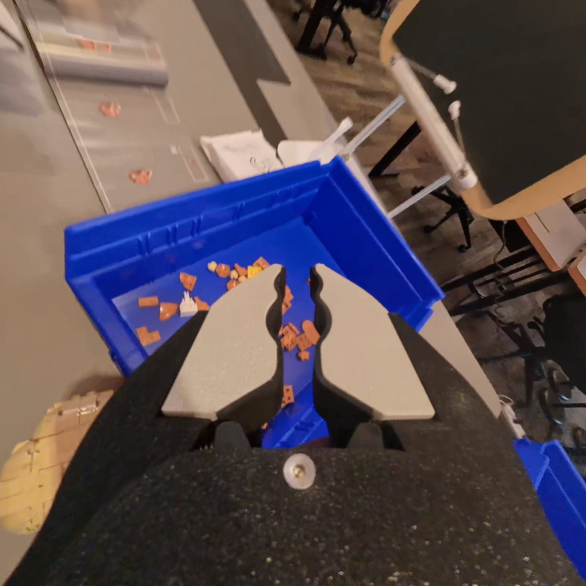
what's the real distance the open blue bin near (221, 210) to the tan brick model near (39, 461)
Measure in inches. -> 8.3
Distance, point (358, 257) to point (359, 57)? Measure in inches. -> 137.5
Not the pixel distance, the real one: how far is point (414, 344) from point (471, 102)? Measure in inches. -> 14.9
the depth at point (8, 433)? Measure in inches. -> 7.8
